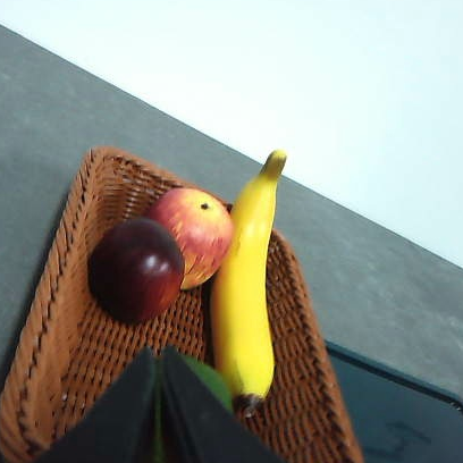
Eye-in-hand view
Seen from the wrist camera, the red apple located at x=196, y=219 is offset from the fingertips by 2.7 cm right.
To reach the wicker basket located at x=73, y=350, the hand has to go left.
From the fingertips, the distance to the banana comes to 24.2 cm.
Depth-wise, along the approach, the red apple located at x=196, y=219 lies in front of the fingers by 24.8 cm.
The approach depth from the fingertips to the wicker basket is about 16.4 cm.
